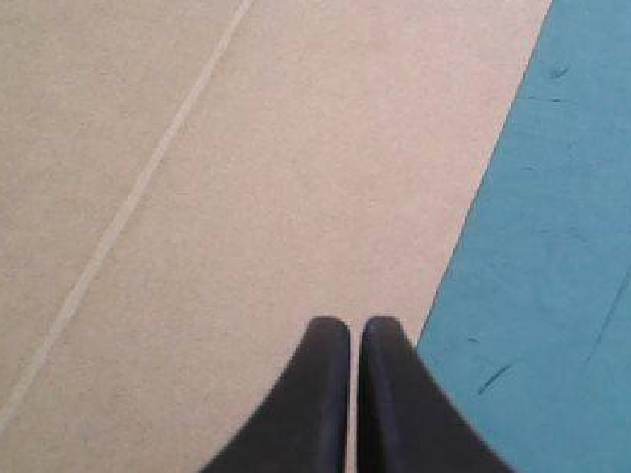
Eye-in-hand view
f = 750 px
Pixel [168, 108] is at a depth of 24.9cm.
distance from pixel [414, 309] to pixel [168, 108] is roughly 10.4cm
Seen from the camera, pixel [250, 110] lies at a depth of 24.8cm.
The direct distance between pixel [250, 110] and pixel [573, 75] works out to 11.0cm.
